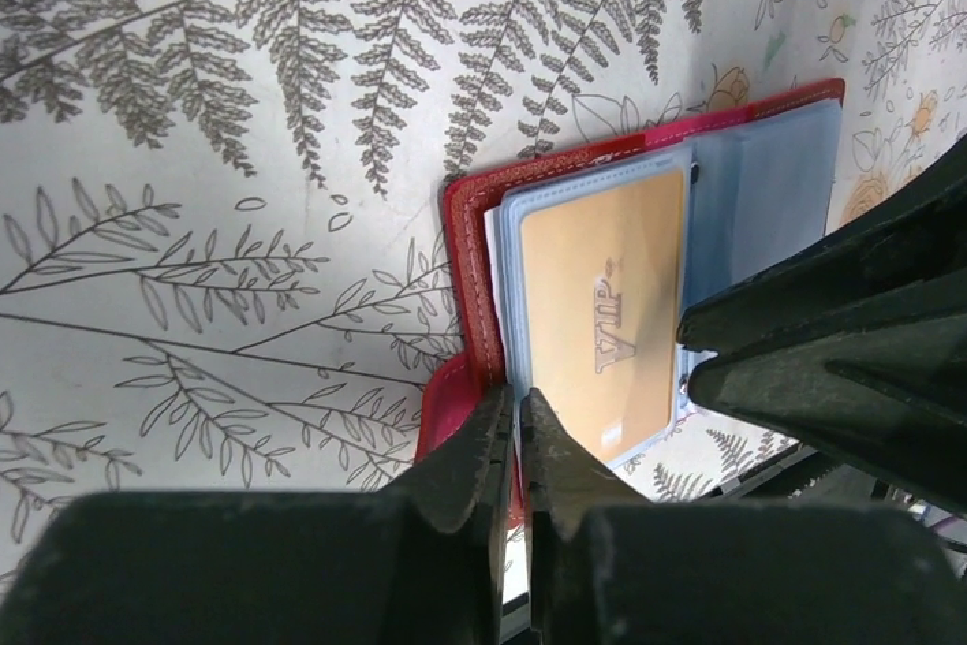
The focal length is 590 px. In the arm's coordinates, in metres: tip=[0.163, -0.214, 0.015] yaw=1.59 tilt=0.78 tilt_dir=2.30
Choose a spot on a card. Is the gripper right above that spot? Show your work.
Card: pixel (601, 246)
Spot straight below the gripper: (496, 386)
Error right in the image ≈ 0.028 m
Error up in the image ≈ 0.035 m
Image right, in the arm's axes = (cos(yaw), sin(yaw)) = (cos(1.59), sin(1.59)) = (-0.019, 1.000)
Image up, in the arm's axes = (-sin(yaw), cos(yaw)) = (-1.000, -0.019)
Move = error right · image right + error up · image up = 0.028 · (-0.019, 1.000) + 0.035 · (-1.000, -0.019) = (-0.036, 0.027) m
New position = tip + move = (0.163, -0.214) + (-0.036, 0.027) = (0.127, -0.187) m
Length of the move = √((-0.036)² + 0.027²) = 0.045 m
Lined up (within 0.02 m)? 0.045 ≥ 0.02, so no
